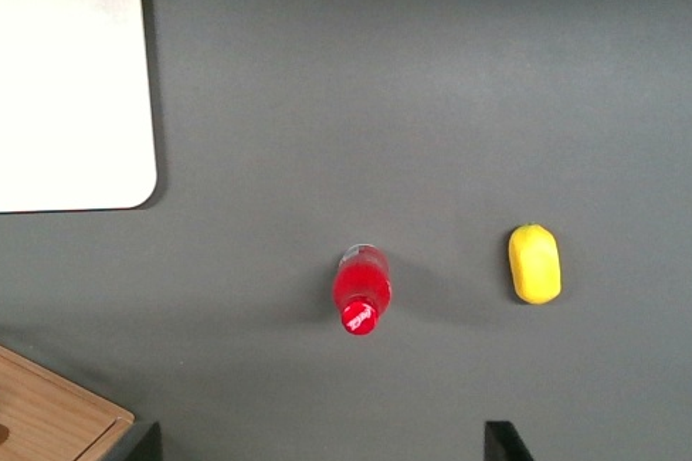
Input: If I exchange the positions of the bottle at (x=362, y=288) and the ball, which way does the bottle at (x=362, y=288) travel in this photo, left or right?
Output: right
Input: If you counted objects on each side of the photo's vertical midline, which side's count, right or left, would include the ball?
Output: right
